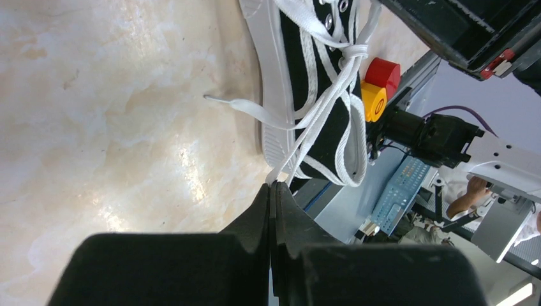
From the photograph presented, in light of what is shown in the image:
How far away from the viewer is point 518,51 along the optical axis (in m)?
0.170

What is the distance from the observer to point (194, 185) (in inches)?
8.56

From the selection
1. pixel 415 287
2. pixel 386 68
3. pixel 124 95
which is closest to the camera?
pixel 415 287

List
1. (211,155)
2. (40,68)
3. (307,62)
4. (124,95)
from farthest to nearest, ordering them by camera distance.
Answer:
(211,155)
(307,62)
(124,95)
(40,68)

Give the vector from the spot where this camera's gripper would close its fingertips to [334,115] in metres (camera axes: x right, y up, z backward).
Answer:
(0.040, 0.045, -0.037)

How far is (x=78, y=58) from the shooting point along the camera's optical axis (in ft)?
0.395

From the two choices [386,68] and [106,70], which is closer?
[106,70]

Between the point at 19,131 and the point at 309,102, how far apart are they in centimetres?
14.7

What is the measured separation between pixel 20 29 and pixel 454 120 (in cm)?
52.9

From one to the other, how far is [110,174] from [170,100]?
5.5 centimetres

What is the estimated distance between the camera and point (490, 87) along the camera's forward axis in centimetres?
66.8

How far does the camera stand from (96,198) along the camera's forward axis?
0.517ft

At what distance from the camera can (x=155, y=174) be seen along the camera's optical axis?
0.183m

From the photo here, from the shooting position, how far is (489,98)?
68.4 cm

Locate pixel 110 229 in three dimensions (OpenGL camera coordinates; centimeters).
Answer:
(-10.5, -4.9, -17.4)

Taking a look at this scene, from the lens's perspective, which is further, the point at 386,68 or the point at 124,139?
the point at 386,68

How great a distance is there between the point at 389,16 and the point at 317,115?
26.6cm

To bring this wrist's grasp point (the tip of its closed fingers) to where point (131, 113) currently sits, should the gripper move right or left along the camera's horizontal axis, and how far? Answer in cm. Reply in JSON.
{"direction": "left", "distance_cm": 7.9}

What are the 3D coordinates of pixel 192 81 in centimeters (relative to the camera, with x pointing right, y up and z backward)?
(-5.2, 4.4, -17.1)

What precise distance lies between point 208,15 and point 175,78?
0.134ft

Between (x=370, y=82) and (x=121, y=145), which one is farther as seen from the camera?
(x=370, y=82)

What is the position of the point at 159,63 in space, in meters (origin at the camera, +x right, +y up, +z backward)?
(-0.063, 0.049, -0.150)

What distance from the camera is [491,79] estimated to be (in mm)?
661

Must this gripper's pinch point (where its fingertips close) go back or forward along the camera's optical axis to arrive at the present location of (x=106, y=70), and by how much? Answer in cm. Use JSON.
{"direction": "back", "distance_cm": 1.8}

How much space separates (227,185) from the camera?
25.1 centimetres

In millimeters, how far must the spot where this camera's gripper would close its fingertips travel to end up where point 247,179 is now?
126

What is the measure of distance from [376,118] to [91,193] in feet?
1.183
